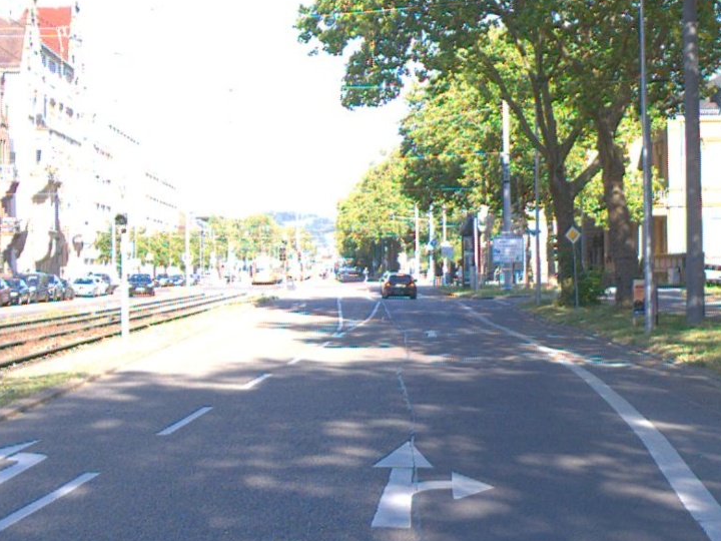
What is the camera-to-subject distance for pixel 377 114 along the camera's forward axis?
167 feet

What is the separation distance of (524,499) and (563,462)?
221 centimetres

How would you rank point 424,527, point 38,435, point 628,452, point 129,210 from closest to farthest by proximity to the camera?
point 424,527
point 628,452
point 38,435
point 129,210

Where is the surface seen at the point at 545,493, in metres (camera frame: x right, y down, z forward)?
(1.39, 1.59, 12.07)

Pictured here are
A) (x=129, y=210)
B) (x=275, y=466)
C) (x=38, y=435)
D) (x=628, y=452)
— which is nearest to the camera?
(x=275, y=466)

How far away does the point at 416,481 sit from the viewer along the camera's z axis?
12.7 m

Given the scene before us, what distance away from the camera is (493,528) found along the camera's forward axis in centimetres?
1031

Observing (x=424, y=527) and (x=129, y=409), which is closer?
(x=424, y=527)

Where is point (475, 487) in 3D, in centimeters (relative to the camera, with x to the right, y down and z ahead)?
(88, 158, 1240)

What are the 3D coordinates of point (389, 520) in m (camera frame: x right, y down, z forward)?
(0.19, 1.57, 10.66)

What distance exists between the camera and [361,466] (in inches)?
539

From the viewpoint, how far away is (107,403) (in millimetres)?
20510

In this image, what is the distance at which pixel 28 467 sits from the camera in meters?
13.7

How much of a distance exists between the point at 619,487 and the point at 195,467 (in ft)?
11.8

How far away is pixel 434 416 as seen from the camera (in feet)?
60.5

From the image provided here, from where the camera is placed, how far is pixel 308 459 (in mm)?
14215

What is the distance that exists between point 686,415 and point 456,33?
98.4ft

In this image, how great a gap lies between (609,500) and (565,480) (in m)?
0.87

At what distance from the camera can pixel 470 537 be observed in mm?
9946

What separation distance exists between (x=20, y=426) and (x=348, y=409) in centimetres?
395

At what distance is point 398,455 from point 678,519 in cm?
407

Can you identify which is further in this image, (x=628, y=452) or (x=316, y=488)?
(x=628, y=452)

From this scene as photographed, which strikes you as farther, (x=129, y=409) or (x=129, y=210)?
(x=129, y=210)
